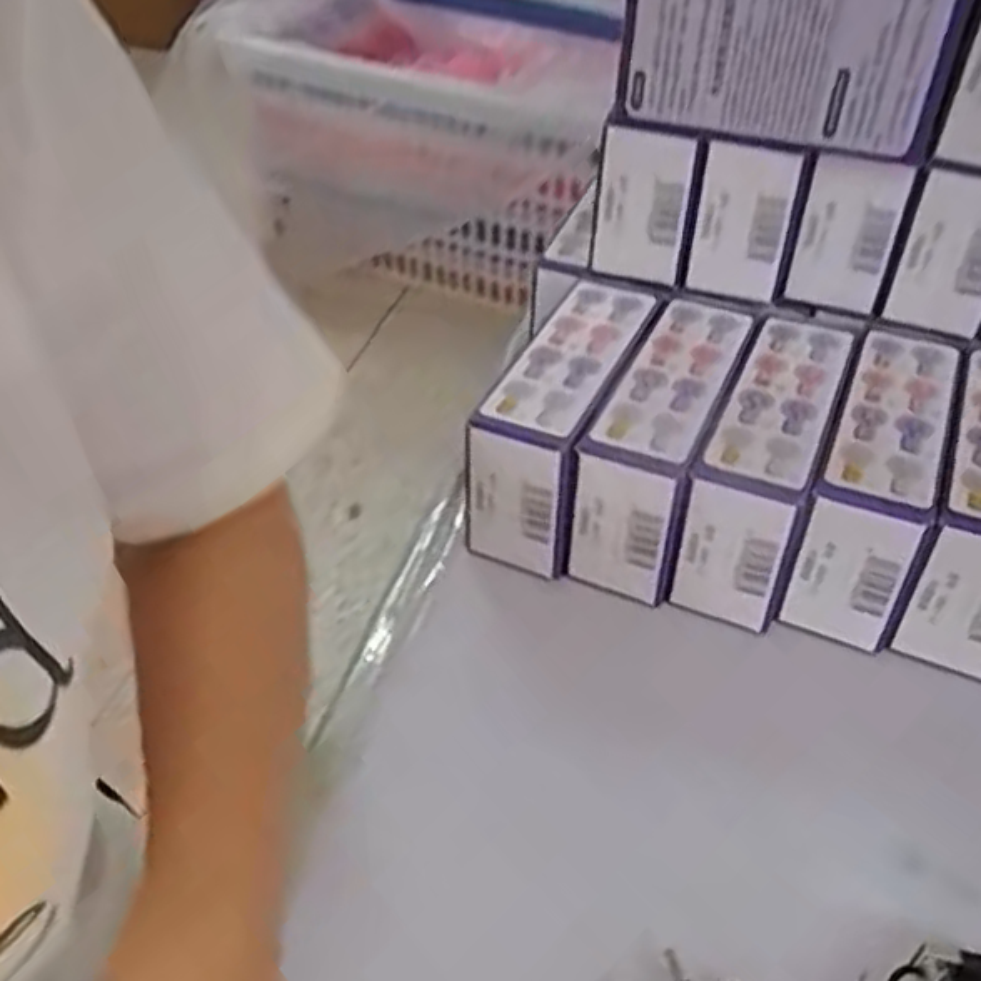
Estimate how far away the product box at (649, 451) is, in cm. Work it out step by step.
Edges: (694, 301), (598, 588)
Actual span: about 14.1 cm
Apparent span = sqrt((694 - 598)^2 + (588 - 301)^2) = 303 px
Focal length: about 1010 px
Distance from the camera = focal length * actual span / apparent span = 1010 * 14.1 / 303 = 47.0 cm
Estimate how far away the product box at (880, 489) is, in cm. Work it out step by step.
Edges: (929, 340), (831, 639)
Actual span: about 14.2 cm
Apparent span = sqrt((929 - 831)^2 + (639 - 340)^2) = 315 px
Distance from the camera = focal length * actual span / apparent span = 1010 * 14.2 / 315 = 45.5 cm
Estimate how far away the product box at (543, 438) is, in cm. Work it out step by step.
Edges: (593, 280), (492, 559)
Actual span: about 14.1 cm
Apparent span = sqrt((593 - 492)^2 + (559 - 280)^2) = 297 px
Distance from the camera = focal length * actual span / apparent span = 1010 * 14.1 / 297 = 47.9 cm
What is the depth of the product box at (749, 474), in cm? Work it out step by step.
Edges: (801, 320), (709, 617)
Actual span: about 14.2 cm
Apparent span = sqrt((801 - 709)^2 + (617 - 320)^2) = 311 px
Distance from the camera = focal length * actual span / apparent span = 1010 * 14.2 / 311 = 46.1 cm
